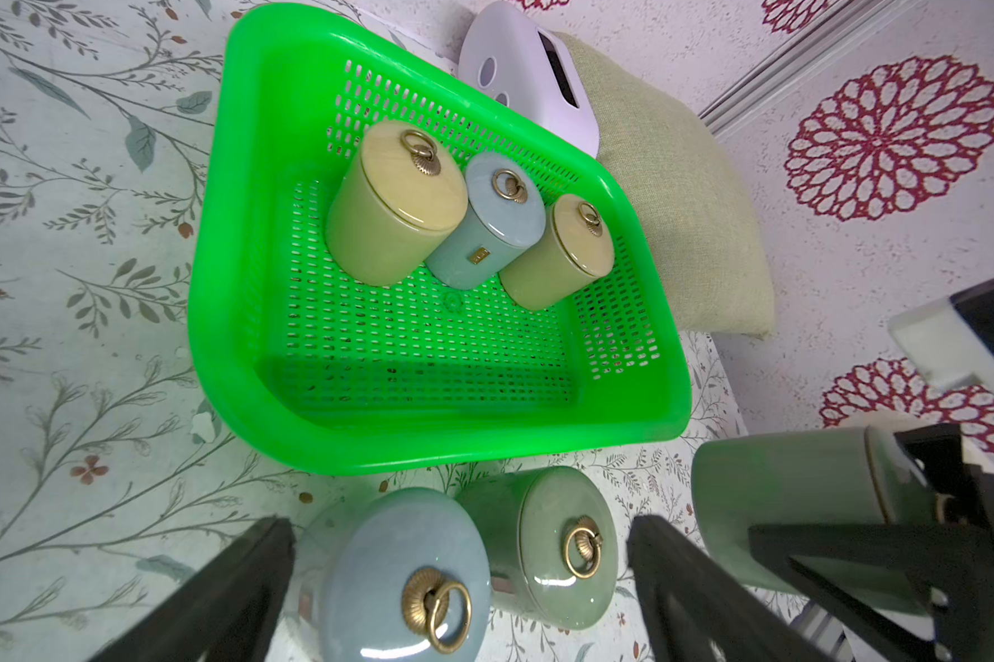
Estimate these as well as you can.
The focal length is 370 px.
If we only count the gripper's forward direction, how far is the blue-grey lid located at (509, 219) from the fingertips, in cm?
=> 22.1 cm
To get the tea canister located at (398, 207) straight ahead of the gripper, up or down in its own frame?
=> up
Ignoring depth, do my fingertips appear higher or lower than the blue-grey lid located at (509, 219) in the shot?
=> lower
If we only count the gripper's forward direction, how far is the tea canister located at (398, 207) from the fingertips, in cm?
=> 17.0 cm
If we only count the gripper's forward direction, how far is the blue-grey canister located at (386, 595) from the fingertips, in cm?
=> 2.5 cm
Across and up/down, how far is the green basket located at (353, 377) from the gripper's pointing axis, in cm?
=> left 8.2 cm and down 6.2 cm
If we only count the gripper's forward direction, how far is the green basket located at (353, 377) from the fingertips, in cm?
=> 15.7 cm
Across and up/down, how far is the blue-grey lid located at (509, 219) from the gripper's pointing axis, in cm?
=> right 2.9 cm and up 2.7 cm
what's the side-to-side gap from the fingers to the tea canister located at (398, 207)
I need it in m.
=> left 0.044 m
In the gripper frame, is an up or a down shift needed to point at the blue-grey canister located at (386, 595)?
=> down
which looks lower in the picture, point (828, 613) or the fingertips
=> point (828, 613)
